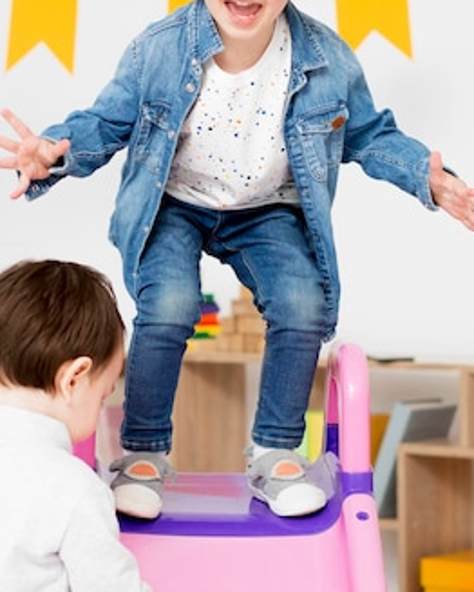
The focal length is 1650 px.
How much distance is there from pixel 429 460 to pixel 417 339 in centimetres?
33

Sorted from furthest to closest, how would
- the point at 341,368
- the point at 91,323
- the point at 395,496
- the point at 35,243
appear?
the point at 35,243, the point at 395,496, the point at 341,368, the point at 91,323

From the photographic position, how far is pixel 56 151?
1.69 m

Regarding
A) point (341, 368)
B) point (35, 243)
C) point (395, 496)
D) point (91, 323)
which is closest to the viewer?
point (91, 323)

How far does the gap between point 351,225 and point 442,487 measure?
1.96 feet

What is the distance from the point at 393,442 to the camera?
3.11m

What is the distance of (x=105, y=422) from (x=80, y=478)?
1795 mm

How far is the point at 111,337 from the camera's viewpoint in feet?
4.85

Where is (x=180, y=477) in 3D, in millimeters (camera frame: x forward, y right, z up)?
(1950, -68, -215)

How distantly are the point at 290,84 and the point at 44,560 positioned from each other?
0.64m

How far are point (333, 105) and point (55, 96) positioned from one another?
1.99 m

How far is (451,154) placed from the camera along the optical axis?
10.6 feet

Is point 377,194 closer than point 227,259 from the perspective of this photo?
No

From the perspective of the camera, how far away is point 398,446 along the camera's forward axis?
3.08 metres

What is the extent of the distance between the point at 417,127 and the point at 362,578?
70.2 inches

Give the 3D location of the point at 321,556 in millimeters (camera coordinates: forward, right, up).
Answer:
(1641, 84, -260)

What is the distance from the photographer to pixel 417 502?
10.1ft

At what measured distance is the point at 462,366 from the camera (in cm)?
295

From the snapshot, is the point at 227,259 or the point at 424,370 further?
the point at 424,370

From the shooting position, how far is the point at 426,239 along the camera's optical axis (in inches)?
130

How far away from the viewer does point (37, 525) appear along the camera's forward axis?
1377 millimetres

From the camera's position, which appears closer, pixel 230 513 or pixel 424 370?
pixel 230 513

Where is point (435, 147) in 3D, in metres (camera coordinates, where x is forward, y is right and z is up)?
(3.24, 0.39, 0.29)
